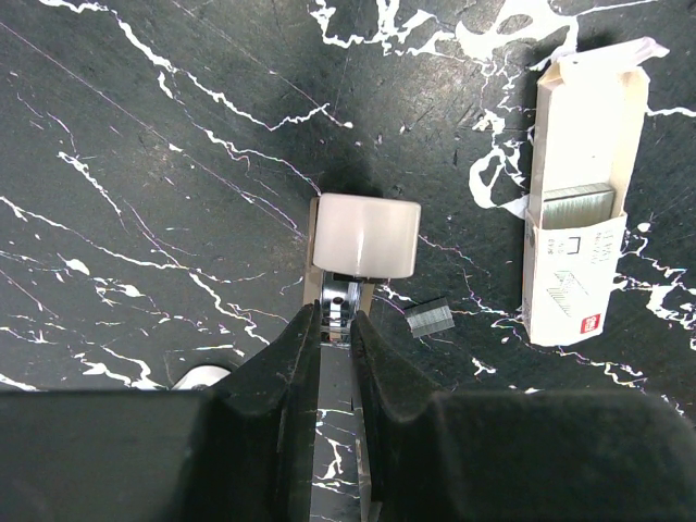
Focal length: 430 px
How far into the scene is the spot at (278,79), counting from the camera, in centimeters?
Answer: 13.1 cm.
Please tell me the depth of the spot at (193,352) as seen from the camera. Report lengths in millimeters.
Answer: 199 mm.
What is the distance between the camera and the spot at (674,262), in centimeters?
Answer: 17.2 cm.
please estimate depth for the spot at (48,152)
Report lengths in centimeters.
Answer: 14.4 cm.
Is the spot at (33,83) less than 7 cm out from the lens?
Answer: No.
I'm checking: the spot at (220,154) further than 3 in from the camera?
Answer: Yes.
